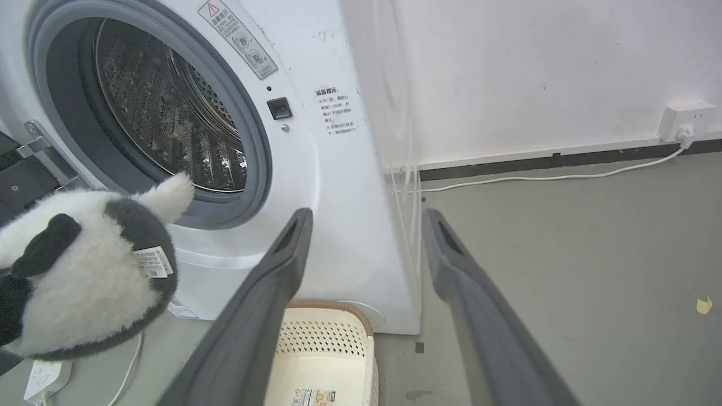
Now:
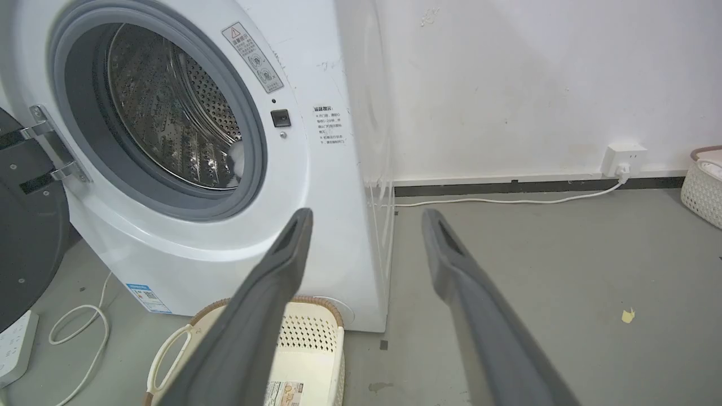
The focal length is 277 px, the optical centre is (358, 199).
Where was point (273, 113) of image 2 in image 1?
[270, 102]
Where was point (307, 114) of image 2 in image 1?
[308, 100]
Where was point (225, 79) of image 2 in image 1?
[210, 68]
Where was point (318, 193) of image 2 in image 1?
[333, 189]
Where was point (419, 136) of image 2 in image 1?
[443, 112]
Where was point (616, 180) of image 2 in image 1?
[677, 145]
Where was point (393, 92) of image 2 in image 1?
[411, 66]
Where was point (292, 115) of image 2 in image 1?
[292, 103]
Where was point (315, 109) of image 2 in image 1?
[317, 93]
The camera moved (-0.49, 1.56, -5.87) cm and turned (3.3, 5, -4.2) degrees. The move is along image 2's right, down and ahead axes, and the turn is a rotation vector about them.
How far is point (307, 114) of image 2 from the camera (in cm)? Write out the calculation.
In image 1: (308, 100)
Lens distortion: small
Without the rotation = (308, 100) rotated by (-3.3, -5, 4.2) degrees = (291, 112)
Parallax in x = 291 - 307 = -16 px
Pixels from centre = 291 - 358 = -67 px
Depth = (focal length * move right - pixels from centre * move ahead) / parallax = (277 * (-0.49) - (-67) * (-5.87)) / (-16) = (-135.73 - 393.29) / (-16) = -529.02 / (-16) = 33.1 cm
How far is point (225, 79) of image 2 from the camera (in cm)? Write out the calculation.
In image 1: (210, 68)
Lens distortion: small
Without the rotation = (210, 68) rotated by (-3.3, -5, 4.2) degrees = (192, 70)
Parallax in x = 192 - 225 = -33 px
Pixels from centre = 192 - 358 = -166 px
Depth = (focal length * move right - pixels from centre * move ahead) / parallax = (277 * (-0.49) - (-166) * (-5.87)) / (-33) = (-135.73 - 974.42) / (-33) = -1110.15 / (-33) = 33.6 cm
